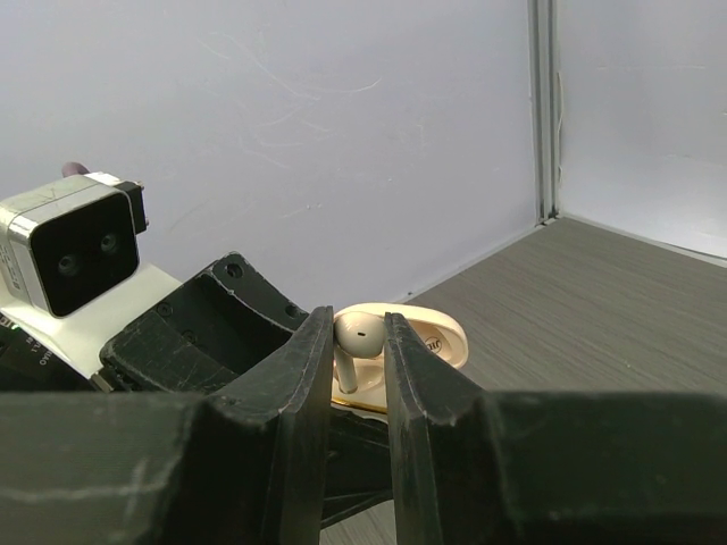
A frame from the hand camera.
How far is the spot at pixel x=682, y=105 from where the picture was taken? Use a full sentence.
Answer: The camera sees the spot at pixel x=682, y=105 at a depth of 57.2 cm.
In terms of depth, which comes first from the camera: the spot at pixel x=631, y=158 or the spot at pixel x=68, y=90? Use a full sentence.
Answer: In the comparison between the spot at pixel x=631, y=158 and the spot at pixel x=68, y=90, the closer to the camera is the spot at pixel x=68, y=90.
How far off is the spot at pixel x=417, y=249 from whoever took this picture? Use a full sentence.
Answer: Seen from the camera, the spot at pixel x=417, y=249 lies at a depth of 72.8 cm.
I'd like the distance from the camera to the spot at pixel x=95, y=67. Use a full sentence.
Answer: From the lens, the spot at pixel x=95, y=67 is about 44.3 cm away.
